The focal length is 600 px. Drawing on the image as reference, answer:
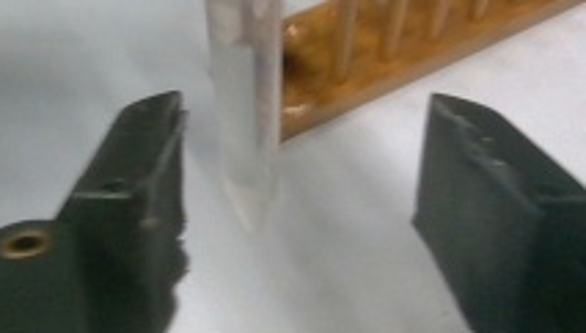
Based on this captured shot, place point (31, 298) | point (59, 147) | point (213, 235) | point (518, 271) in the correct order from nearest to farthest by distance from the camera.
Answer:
point (31, 298) < point (518, 271) < point (213, 235) < point (59, 147)

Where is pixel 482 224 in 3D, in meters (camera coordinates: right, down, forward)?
(0.026, 0.008, 0.085)

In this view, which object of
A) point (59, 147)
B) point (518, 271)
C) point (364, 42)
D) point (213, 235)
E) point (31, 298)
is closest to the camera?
point (31, 298)

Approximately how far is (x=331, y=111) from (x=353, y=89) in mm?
16

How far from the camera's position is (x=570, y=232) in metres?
0.074

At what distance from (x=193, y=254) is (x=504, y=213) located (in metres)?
0.202

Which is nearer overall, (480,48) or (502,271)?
(502,271)

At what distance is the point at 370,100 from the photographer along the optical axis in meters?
0.318

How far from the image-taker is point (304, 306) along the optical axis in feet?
0.832

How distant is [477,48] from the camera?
1.108ft

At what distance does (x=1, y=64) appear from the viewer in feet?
1.094

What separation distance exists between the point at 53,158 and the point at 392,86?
0.179 meters

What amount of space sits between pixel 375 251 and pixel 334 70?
0.092 meters

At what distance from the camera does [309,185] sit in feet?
0.946

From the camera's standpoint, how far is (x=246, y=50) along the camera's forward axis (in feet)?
0.408

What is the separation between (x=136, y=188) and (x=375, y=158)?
235mm

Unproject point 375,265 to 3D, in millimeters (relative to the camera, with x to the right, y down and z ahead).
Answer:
(35, 42, 265)

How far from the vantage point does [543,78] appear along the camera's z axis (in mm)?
331

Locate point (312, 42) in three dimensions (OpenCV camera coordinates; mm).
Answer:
(10, -68, 325)

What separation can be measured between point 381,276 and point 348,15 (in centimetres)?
11.6

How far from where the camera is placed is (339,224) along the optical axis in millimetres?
277

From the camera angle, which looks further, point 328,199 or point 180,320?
point 328,199

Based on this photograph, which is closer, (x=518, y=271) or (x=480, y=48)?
(x=518, y=271)
